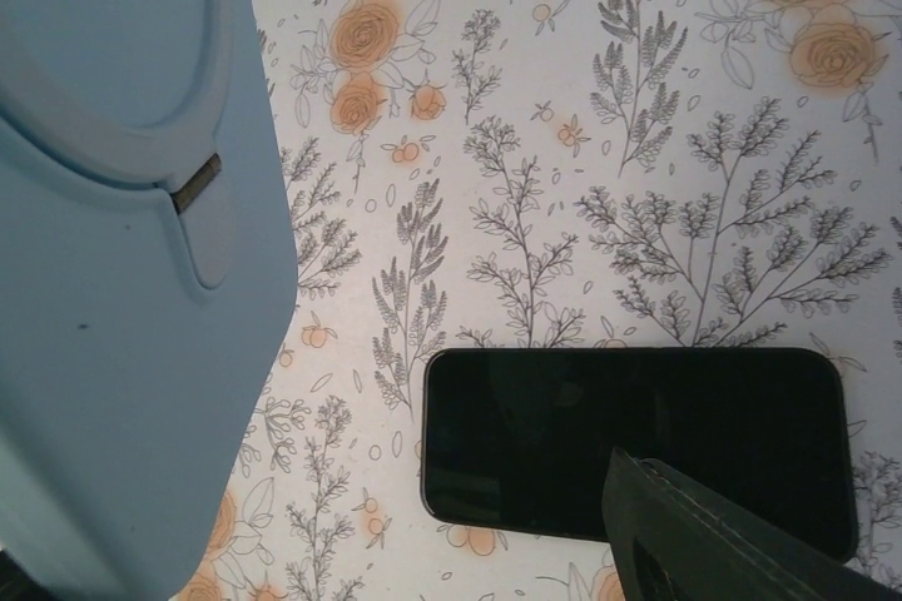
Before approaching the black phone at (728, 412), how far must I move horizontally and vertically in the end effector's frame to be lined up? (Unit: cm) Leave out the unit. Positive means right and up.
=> (+11.5, -4.4)
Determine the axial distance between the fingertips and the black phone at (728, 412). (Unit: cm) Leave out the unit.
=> 8.6
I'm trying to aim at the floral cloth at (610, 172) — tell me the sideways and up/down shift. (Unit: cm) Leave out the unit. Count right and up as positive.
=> (+8.5, +2.6)
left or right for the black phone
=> right
